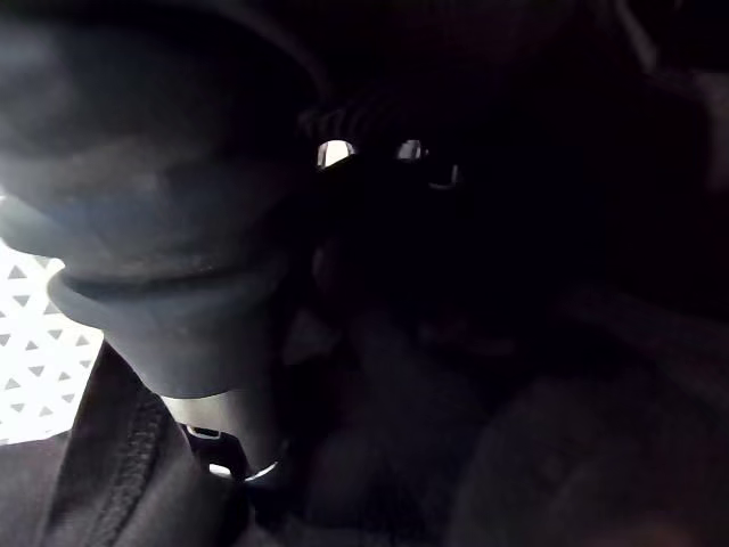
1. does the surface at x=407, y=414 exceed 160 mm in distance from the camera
no
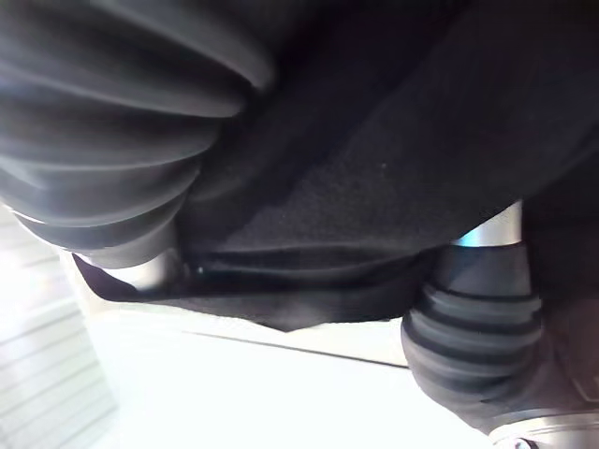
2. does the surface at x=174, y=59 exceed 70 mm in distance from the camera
no
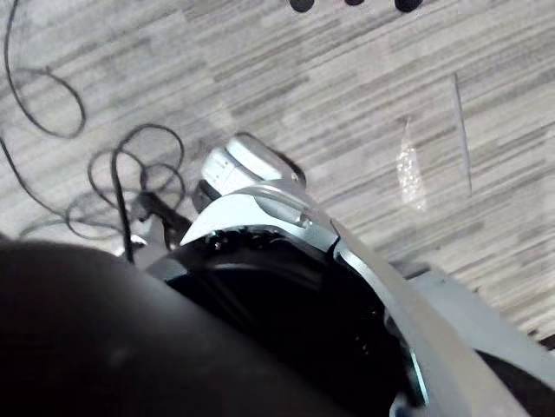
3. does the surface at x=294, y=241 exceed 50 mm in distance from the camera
yes
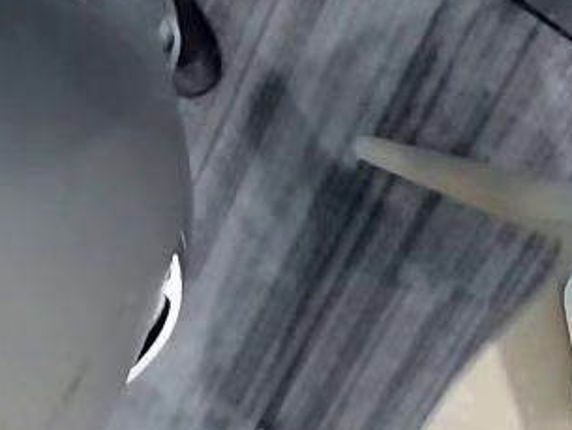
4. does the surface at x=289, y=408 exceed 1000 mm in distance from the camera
no
